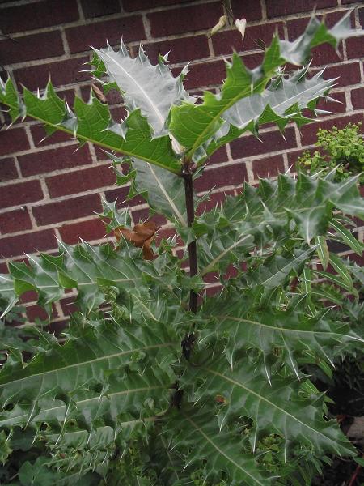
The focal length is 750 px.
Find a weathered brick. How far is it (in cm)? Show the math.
Position in the image: (105, 32)
Edges: (67, 40), (143, 26)
Span in pixels = √((143 − 67)² + (40 − 26)²) = 77 px
True span ≈ 20.6 cm
Distance from the camera = focal length × true span ÷ span in pixels = 750 × 20.6 ÷ 77 = 200.6 cm
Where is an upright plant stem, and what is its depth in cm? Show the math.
Position in the image: (193, 243)
Edges: (185, 164), (195, 313)
Span in pixels = √((195 − 185)² + (313 − 164)²) = 149 px
True span ≈ 25.7 cm
Distance from the camera = focal length × true span ÷ span in pixels = 750 × 25.7 ÷ 149 = 129.4 cm
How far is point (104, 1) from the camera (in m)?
1.97
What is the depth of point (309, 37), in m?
0.94
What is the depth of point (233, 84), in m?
1.02
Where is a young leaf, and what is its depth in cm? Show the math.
Position in the image: (144, 84)
Edges: (95, 49), (170, 108)
Span in pixels = √((170 − 95)² + (108 − 49)²) = 95 px
True span ≈ 17.3 cm
Distance from the camera = focal length × true span ÷ span in pixels = 750 × 17.3 ÷ 95 = 136.6 cm
